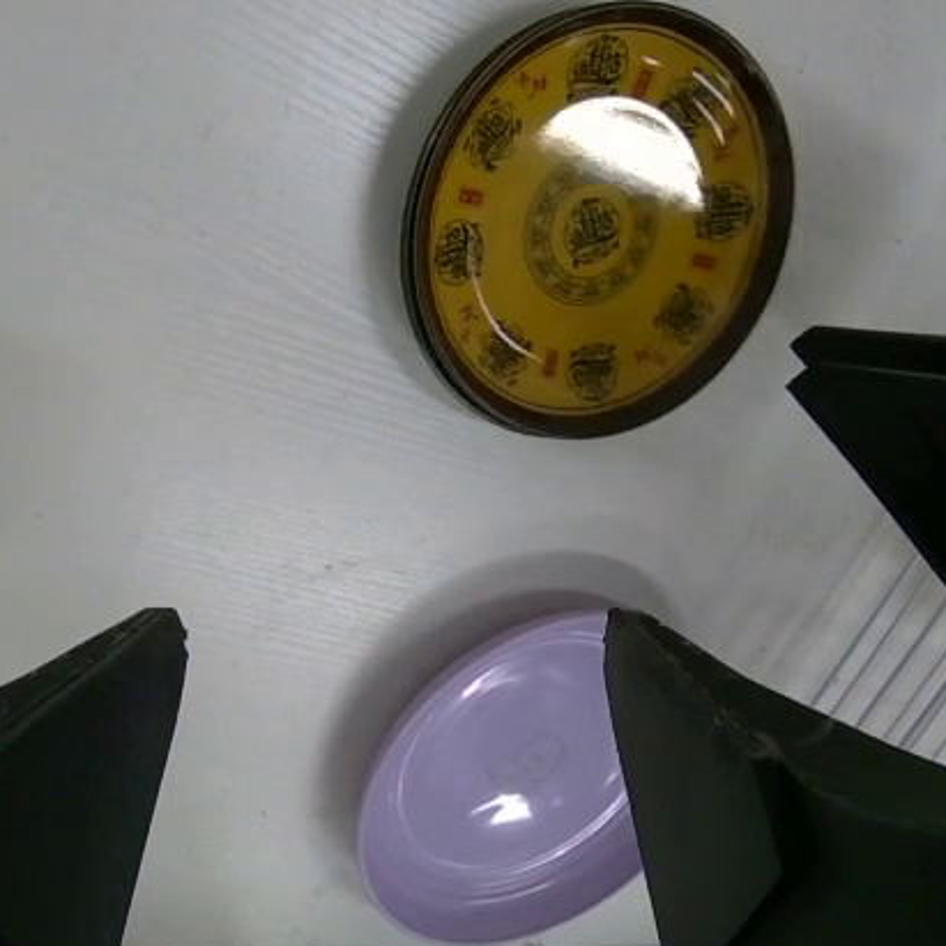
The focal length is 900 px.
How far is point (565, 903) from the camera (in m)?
0.478
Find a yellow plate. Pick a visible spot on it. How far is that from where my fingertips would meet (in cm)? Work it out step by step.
Where the fingertips would meet: pixel (387, 626), depth: about 14.9 cm
Yellow plate: pixel (604, 187), depth: about 32.6 cm
Ahead = object depth - fingertip depth = 32.6 - 14.9 = 17.7 cm
Right of the fingertips: about 7.2 cm
Down from the fingertips: about -14.0 cm
Straight-line distance = sqrt(ahead^2 + right^2 + down^2) = sqrt(17.7^2 + 7.2^2 + (-14.0)^2) = 23.7 cm
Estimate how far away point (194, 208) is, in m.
0.286
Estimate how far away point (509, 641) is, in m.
0.394
